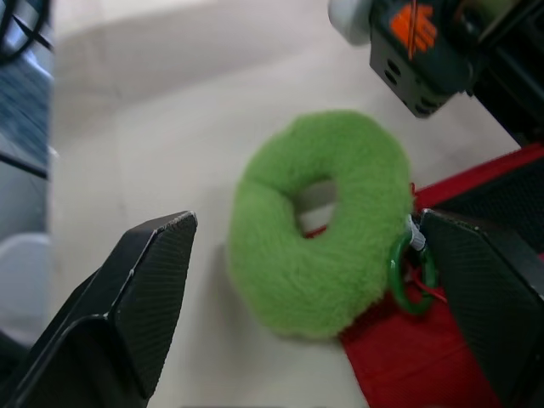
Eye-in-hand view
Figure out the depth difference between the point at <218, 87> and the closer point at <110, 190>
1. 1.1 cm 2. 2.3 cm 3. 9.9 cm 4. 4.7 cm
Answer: 2. 2.3 cm
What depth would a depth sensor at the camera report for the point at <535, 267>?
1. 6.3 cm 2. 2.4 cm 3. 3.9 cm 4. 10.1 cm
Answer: 1. 6.3 cm
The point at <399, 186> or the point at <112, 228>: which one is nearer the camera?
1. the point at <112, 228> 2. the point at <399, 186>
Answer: 2. the point at <399, 186>
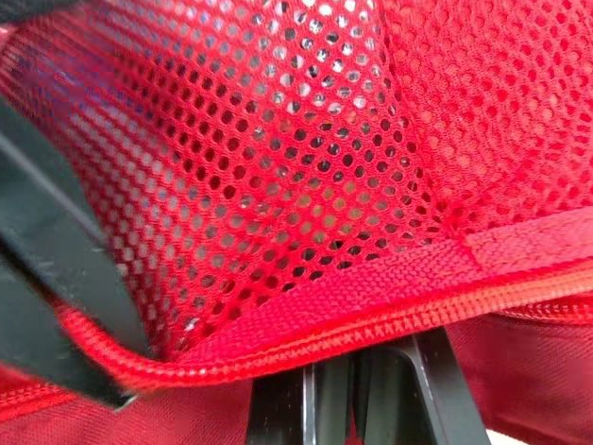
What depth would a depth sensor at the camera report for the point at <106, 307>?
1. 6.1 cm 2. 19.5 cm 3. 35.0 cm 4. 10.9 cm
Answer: 1. 6.1 cm
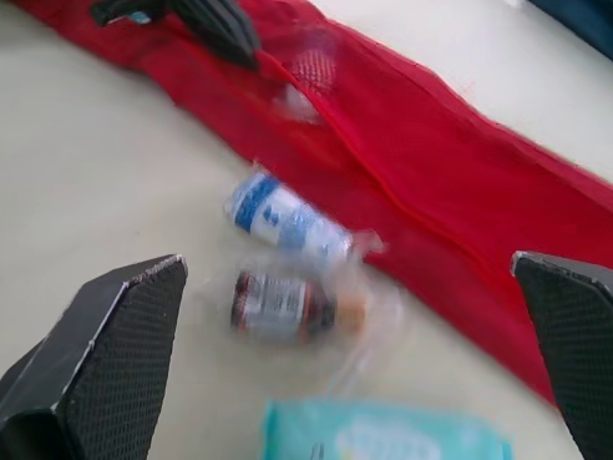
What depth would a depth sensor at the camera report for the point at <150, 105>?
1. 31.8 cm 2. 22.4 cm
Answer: 1. 31.8 cm
